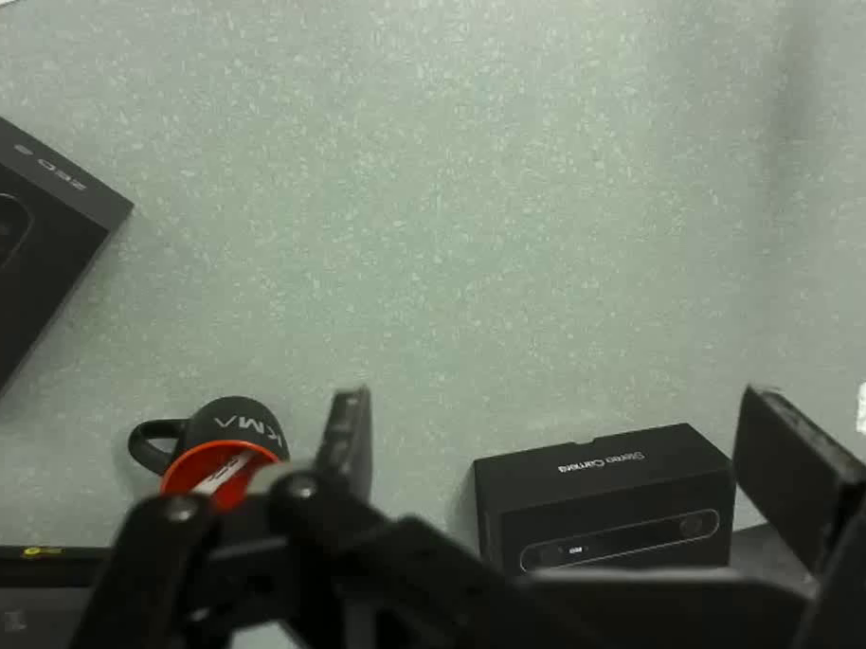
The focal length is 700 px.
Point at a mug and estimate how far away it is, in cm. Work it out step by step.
Location: (231, 423)
Edges: (158, 474), (282, 434)
Apparent span = √((282 − 158)² + (474 − 434)²) = 130 px
Physical span ≈ 8.6 cm
Distance = focal length × physical span ÷ apparent span = 700 × 8.6 ÷ 130 = 46.3 cm
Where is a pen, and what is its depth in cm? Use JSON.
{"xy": [225, 470], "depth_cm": 49.9}
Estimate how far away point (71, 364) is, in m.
0.51
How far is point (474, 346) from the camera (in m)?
0.56
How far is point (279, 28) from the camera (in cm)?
45.5
